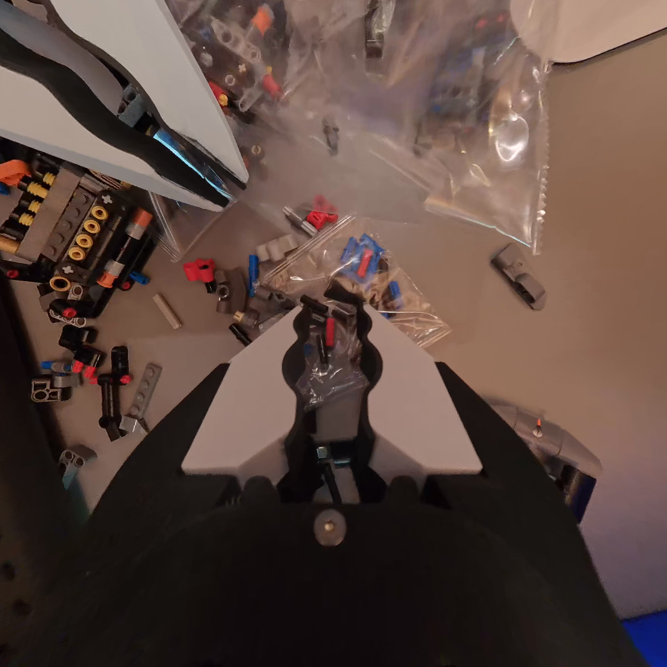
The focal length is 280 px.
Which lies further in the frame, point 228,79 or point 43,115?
point 228,79

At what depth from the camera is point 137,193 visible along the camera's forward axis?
6.28 inches

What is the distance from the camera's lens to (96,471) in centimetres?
17.1

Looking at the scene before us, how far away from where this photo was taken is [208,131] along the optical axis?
0.290ft

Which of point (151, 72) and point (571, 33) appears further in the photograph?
point (571, 33)

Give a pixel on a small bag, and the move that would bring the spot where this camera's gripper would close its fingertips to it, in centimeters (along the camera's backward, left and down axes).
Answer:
(355, 274), offset (-0.6, -1.2, -1.8)

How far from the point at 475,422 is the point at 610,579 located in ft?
0.57

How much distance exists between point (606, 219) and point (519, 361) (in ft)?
0.29

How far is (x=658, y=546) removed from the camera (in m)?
0.15

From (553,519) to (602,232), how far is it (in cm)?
16.6

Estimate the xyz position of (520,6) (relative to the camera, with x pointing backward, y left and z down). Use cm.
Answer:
(-11.7, -7.9, -13.7)

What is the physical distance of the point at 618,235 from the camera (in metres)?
0.15

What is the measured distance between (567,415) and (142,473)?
0.629 feet

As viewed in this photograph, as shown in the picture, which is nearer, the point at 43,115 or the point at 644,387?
the point at 43,115

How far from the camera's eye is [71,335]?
16.5cm

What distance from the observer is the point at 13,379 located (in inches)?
6.30

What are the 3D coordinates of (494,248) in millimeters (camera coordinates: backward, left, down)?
(-154, -89, -47)

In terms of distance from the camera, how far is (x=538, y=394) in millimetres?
153
